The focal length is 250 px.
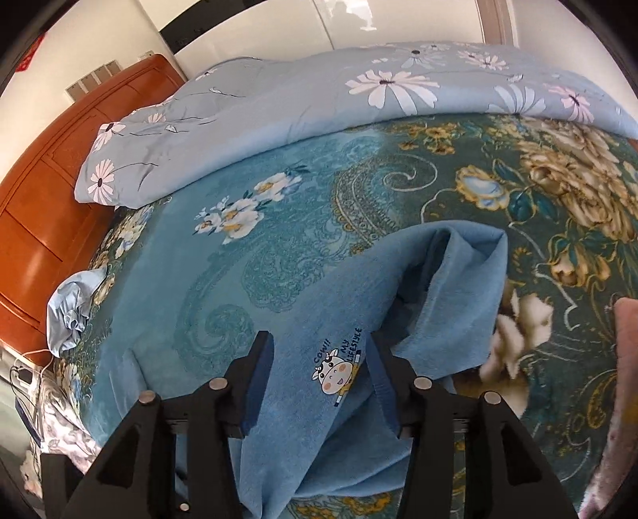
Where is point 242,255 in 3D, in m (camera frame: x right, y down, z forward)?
(-0.104, -0.026, 0.328)

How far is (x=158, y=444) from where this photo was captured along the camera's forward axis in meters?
0.047

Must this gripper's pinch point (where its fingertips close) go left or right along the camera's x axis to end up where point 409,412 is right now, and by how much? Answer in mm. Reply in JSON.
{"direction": "right", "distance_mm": 29}

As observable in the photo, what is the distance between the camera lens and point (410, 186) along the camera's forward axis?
28.2cm

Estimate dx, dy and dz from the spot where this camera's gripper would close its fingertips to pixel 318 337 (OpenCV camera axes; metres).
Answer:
(-0.001, 0.005, 0.029)

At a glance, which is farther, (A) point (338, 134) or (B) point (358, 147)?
(A) point (338, 134)

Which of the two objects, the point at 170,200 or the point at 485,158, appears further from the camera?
the point at 170,200

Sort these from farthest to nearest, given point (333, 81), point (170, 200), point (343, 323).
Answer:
point (170, 200) → point (333, 81) → point (343, 323)

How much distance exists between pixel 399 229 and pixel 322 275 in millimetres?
99

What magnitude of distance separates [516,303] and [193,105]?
3.685 feet

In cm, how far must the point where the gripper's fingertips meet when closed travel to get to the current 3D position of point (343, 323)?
3.3

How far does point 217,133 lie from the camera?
543mm

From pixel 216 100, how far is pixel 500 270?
1082 mm

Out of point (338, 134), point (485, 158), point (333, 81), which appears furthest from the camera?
point (333, 81)

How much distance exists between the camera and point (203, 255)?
36.7 cm

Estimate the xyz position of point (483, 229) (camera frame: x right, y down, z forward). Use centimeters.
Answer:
(15.1, -4.0, 18.3)

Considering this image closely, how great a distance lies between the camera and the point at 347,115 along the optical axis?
0.385 meters

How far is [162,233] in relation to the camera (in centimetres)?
47.7

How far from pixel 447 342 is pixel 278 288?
0.611 feet

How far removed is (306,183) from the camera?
1.182 feet

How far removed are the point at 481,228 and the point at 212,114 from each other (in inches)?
36.72

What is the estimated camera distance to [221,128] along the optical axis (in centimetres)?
55.7

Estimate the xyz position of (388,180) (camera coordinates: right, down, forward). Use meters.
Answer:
(0.095, -0.125, 0.300)

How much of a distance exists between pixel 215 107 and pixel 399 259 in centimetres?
97.4

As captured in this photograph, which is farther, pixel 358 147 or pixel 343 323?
pixel 358 147

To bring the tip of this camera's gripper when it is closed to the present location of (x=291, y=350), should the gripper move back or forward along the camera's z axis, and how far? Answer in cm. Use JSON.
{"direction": "forward", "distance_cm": 3.0}

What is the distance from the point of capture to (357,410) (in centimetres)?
15.5
